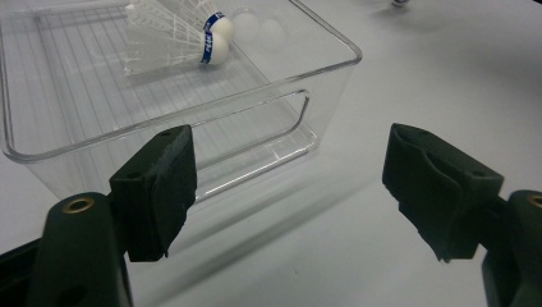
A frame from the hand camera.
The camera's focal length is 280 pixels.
relative depth pixel <444, 37> wrt pixel <299, 239>: 18.4cm
Euclidean distance pixel <368, 132> to pixel <444, 37>: 22.6cm
depth of pixel <368, 132>: 22.3cm
distance pixel <409, 95> to pixel <527, 33>: 28.1cm
3D distance between pixel <309, 32> and pixel <165, 99>: 11.8cm
lens-to-pixel <165, 99> distance: 21.4cm
